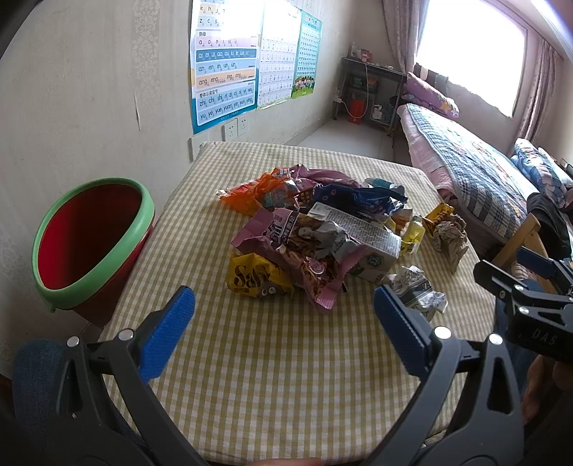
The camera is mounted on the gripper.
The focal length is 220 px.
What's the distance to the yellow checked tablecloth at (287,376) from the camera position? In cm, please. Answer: I'd estimate 16.1 cm.
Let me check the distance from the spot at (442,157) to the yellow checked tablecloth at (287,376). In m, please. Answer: The distance is about 0.661 m.
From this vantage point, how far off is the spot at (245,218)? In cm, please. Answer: Its depth is about 29.7 cm.
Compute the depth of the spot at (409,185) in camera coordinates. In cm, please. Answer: Somewhere near 41.9 cm.
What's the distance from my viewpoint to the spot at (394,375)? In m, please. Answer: Its depth is about 0.160 m.
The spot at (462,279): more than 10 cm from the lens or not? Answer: yes
